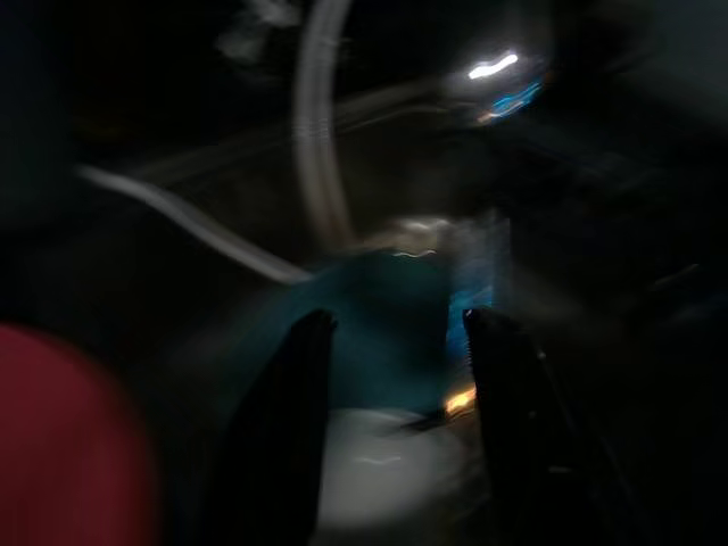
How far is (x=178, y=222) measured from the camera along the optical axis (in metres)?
0.367

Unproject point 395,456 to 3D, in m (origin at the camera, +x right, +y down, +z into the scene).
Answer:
(0.023, 0.146, 0.360)

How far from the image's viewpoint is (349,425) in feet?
1.227

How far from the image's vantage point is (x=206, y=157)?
0.375 m

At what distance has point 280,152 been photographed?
406 mm

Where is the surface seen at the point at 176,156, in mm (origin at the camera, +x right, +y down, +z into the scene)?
(-148, -89, 360)

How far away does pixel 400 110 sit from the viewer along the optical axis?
1.579 feet

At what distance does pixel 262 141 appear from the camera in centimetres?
39.9

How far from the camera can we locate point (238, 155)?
390 millimetres

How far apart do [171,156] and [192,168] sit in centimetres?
1.8

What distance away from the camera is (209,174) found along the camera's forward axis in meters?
0.378

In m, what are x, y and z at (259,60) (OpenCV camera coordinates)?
(-0.093, -0.184, 0.404)

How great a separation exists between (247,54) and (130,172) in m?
0.147

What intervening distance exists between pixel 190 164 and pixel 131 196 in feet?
0.168

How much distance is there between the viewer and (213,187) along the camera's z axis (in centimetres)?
38.0
